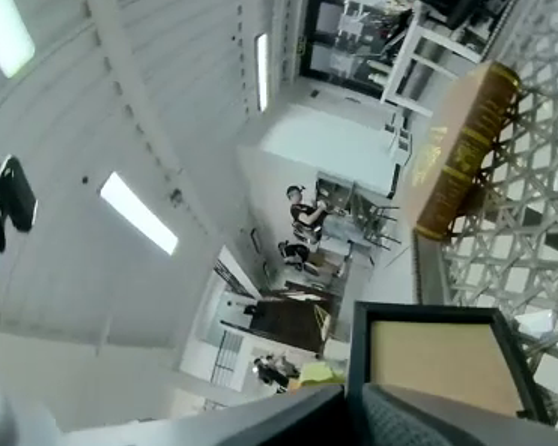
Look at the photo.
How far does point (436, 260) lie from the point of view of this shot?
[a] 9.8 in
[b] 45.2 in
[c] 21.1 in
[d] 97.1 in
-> [a] 9.8 in
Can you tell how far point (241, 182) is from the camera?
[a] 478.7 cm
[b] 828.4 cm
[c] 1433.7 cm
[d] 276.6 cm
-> [a] 478.7 cm
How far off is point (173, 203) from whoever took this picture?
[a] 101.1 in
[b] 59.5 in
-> [a] 101.1 in
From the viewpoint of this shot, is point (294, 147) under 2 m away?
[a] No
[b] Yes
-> [a] No
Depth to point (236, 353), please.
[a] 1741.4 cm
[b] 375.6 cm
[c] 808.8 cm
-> [c] 808.8 cm
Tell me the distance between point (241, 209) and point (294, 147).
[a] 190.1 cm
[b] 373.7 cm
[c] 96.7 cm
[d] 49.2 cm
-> [a] 190.1 cm
